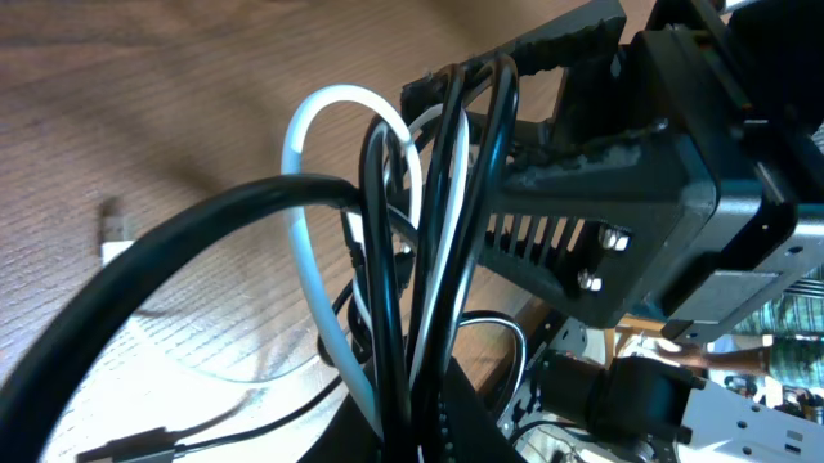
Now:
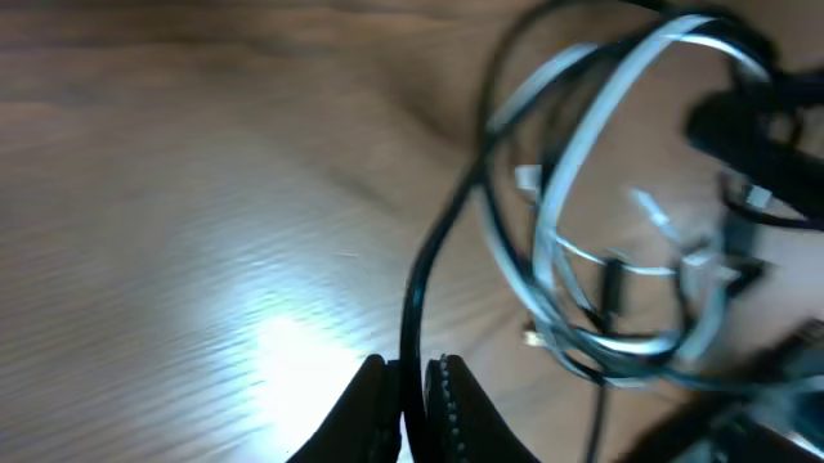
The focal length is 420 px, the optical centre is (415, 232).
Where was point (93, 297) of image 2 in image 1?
out of view
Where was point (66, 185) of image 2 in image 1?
out of view
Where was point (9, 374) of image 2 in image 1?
out of view
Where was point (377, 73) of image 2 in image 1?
[59, 113]
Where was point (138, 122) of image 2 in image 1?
out of view
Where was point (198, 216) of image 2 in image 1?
out of view
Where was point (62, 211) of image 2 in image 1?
out of view
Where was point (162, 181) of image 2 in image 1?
out of view
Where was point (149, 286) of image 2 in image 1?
out of view
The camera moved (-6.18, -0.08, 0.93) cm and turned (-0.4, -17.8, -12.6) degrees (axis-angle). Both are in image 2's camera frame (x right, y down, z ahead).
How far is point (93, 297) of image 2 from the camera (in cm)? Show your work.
In image 1: out of view, so can't triangulate
Estimated depth ~ 18.3 cm
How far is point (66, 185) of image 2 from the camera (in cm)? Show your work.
In image 1: out of view, so can't triangulate
Estimated depth ~ 17.1 cm
